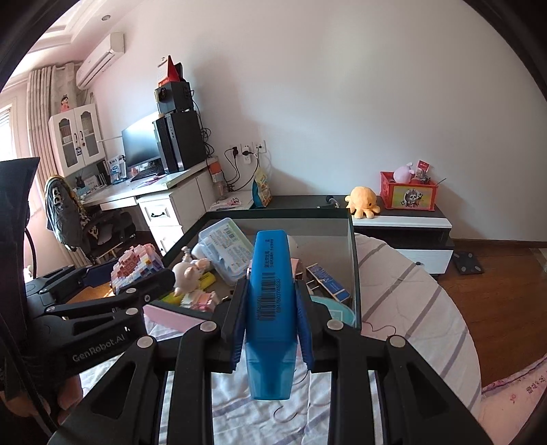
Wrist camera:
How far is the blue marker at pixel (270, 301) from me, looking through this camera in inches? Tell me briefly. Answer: About 4.0 inches.
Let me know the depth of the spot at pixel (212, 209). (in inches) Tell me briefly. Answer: I'd estimate 48.1 inches.
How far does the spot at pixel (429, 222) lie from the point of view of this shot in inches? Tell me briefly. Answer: That's 33.9 inches.
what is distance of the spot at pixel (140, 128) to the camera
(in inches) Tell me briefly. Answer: Roughly 48.4 inches.
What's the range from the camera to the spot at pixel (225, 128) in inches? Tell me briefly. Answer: 49.3 inches.
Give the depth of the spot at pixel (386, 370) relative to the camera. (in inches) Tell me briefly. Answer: Around 2.1 inches.
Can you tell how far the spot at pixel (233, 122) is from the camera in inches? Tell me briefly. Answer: Around 48.1 inches.
